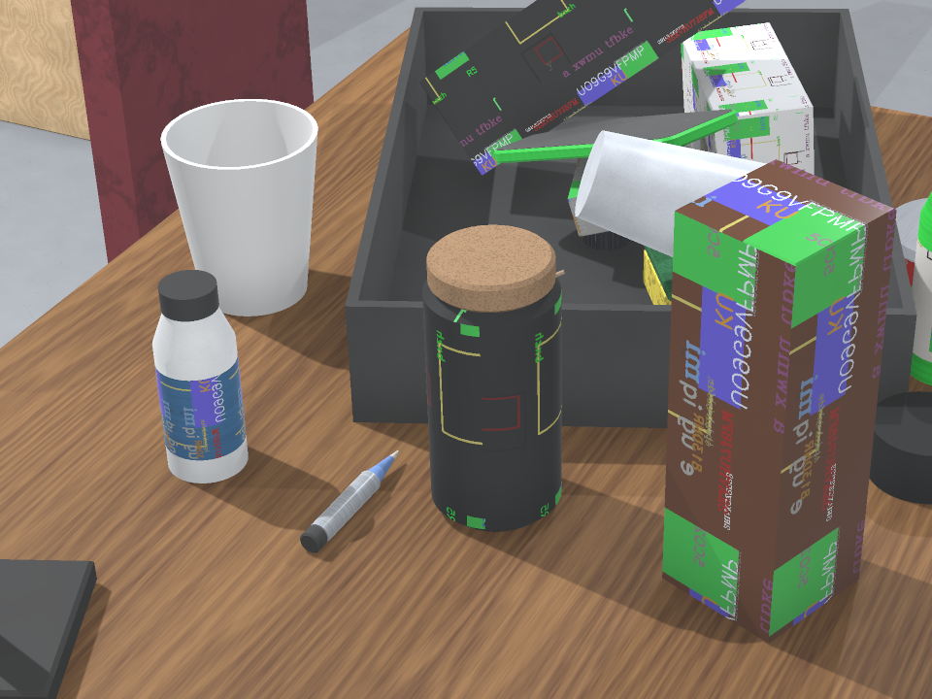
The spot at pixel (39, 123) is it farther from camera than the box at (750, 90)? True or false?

true

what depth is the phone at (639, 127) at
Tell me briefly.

Looks like 1.20 m.

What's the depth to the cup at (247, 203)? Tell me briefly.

1.15 m or so.

